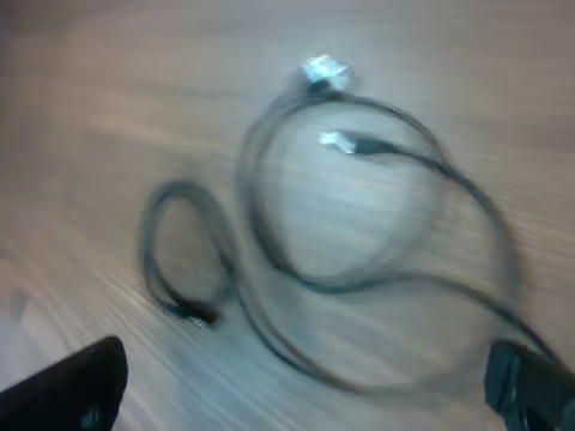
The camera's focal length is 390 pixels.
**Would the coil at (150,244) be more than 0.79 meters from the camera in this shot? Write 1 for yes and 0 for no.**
0

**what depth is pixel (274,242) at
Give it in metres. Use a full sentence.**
Seen from the camera, pixel (274,242) lies at a depth of 0.265 meters.

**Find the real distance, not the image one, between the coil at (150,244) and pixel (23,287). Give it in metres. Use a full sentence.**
The vector from the coil at (150,244) to pixel (23,287) has a length of 0.282 meters.

